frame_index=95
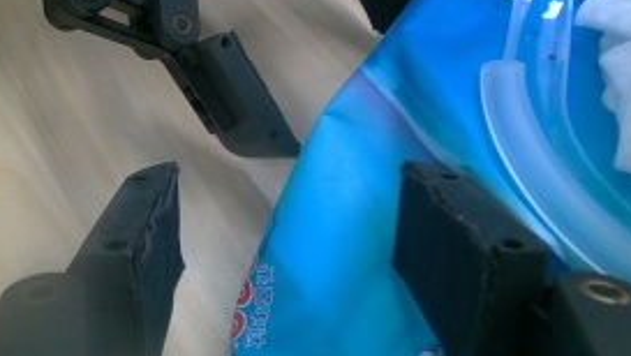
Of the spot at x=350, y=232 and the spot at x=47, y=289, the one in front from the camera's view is the spot at x=47, y=289.
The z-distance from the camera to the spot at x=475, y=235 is 7.6 centimetres.
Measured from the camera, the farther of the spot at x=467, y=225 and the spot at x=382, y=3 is the spot at x=382, y=3.
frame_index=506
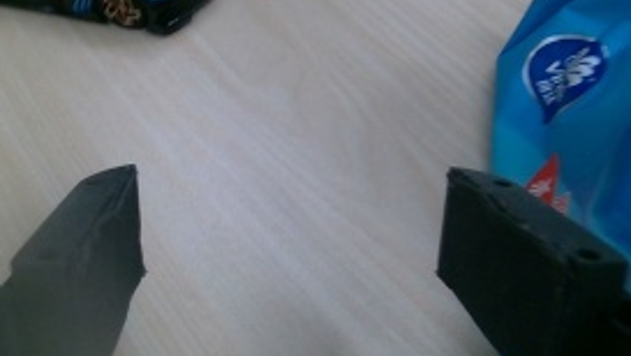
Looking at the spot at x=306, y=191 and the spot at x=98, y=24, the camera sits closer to the spot at x=306, y=191.
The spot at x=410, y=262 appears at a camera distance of 17.7 centimetres.
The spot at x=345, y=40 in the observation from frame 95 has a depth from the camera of 19.6 centimetres.
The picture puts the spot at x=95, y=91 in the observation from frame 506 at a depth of 19.6 centimetres.
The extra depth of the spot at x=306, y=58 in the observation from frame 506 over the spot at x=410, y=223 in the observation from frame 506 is 3.1 centimetres.
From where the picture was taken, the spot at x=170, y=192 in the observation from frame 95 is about 8.8 centimetres away.
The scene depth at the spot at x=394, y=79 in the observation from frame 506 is 21.4 centimetres.
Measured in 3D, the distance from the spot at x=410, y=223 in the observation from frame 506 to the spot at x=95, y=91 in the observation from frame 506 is 13.4 centimetres.
